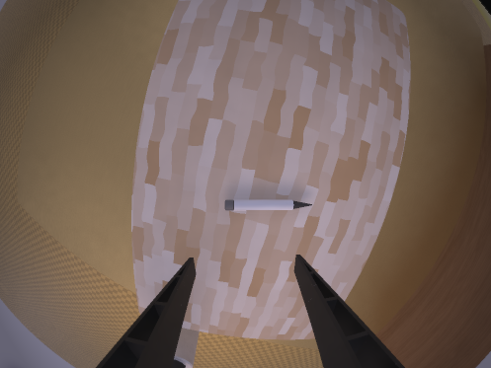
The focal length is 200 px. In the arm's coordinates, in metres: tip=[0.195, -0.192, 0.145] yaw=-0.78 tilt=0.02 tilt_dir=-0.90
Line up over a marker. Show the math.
Marker: pixel (264, 204)
Spot straight below the gripper: (242, 225)
Offset right in the image ≈ 0.024 m
Offset up in the image ≈ 0.028 m
Image right, in the arm's axes = (cos(yaw), sin(yaw)) = (cos(-0.78), sin(-0.78)) = (0.711, -0.703)
Image up, in the arm's axes = (-sin(yaw), cos(yaw)) = (0.703, 0.711)
Move = offset right * image right + offset up * image up = 0.024 * (0.711, -0.703) + 0.028 * (0.703, 0.711) = (0.037, 0.003) m
Goal = tip + move = (0.195, -0.192) + (0.037, 0.003) = (0.232, -0.189) m
Distance to move = sqrt(0.037^2 + 0.003^2) = 0.037 m
Lined up already (within 0.02 m)? 0.037 >= 0.02, so no
